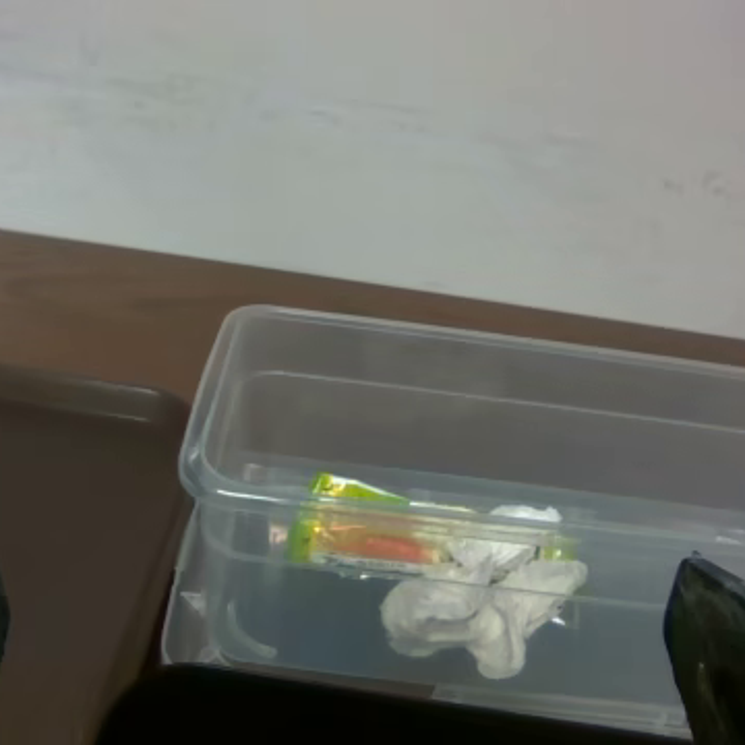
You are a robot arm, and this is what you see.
How far forward of the tool tip is the snack wrapper located at column 375, row 543, along the tool axis? [cm] Digits only.
=> 11.9
On which side, left or right, of the fingers is the snack wrapper located at column 375, row 543?
=> right
